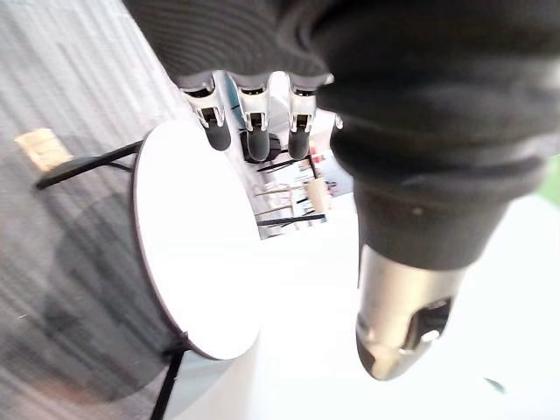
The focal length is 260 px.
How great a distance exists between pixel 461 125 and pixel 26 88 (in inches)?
36.94

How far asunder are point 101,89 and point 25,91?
9.30 inches

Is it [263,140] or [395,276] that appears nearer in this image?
[395,276]

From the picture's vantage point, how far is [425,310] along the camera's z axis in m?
0.085

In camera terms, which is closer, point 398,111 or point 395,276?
point 398,111

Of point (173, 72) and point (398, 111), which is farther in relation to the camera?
point (173, 72)

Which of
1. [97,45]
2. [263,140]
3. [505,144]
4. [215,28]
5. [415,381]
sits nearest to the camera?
[505,144]

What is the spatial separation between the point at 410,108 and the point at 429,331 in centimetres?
7.8

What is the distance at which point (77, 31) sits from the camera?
0.810 m

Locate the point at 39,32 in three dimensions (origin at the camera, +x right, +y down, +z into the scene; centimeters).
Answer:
(-67.7, -50.2, 70.1)

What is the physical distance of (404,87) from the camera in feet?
0.153

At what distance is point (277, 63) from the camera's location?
0.255 feet

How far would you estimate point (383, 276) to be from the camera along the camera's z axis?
83 millimetres

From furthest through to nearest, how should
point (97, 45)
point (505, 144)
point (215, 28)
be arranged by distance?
point (97, 45)
point (215, 28)
point (505, 144)

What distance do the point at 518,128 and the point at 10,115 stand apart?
0.879 meters

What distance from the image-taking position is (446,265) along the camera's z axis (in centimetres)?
6.5

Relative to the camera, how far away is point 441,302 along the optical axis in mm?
82

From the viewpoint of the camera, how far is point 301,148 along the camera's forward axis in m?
0.191

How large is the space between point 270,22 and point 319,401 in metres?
0.698

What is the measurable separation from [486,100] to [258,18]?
5.4 centimetres

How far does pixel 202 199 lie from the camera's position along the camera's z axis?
2.078 ft

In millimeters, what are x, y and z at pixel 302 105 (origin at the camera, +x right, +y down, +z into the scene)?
(8, -62, 146)

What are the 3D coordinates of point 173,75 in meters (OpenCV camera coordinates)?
(-0.040, -0.049, 0.092)
